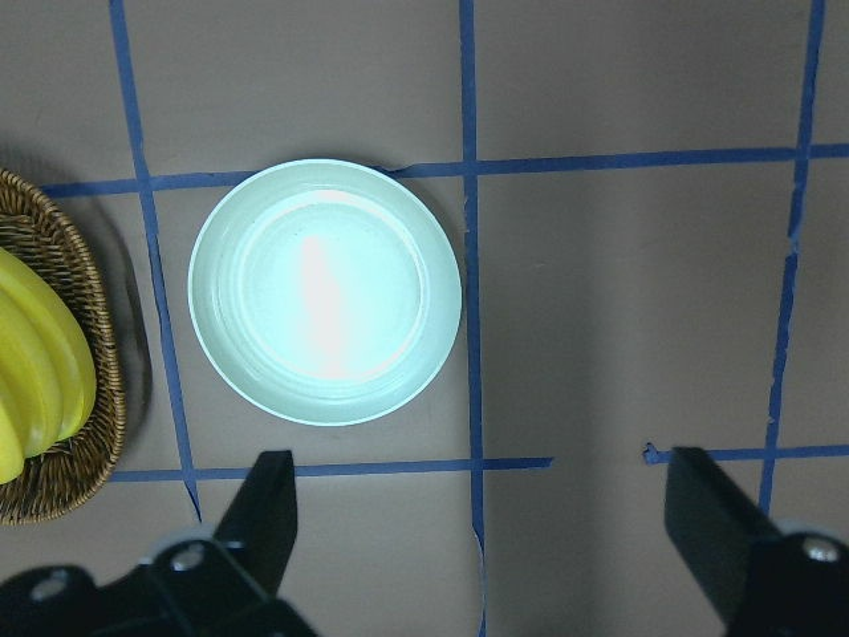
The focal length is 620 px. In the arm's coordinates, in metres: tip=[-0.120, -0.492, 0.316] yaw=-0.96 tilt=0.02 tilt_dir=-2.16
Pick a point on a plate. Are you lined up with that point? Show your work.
Plate: at (325, 295)
Where the gripper would land: (456, 276)
Offset right in the picture ~ -0.099 m
Offset up in the picture ~ -0.015 m
Picture right, in the arm's axes = (cos(yaw), sin(yaw)) = (cos(-0.96), sin(-0.96)) = (0.574, -0.819)
Picture up, in the arm's axes = (-sin(yaw), cos(yaw)) = (0.819, 0.574)
Move = offset right * picture right + offset up * picture up = -0.099 * (0.574, -0.819) + (-0.015) * (0.819, 0.574) = (-0.069, 0.072) m
Target = tip + move = (-0.120, -0.492) + (-0.069, 0.072) = (-0.189, -0.420) m
Length of the move = sqrt((-0.069)**2 + 0.072**2) = 0.100 m
Lined up (within 0.02 m)? 0.100 >= 0.02, so no
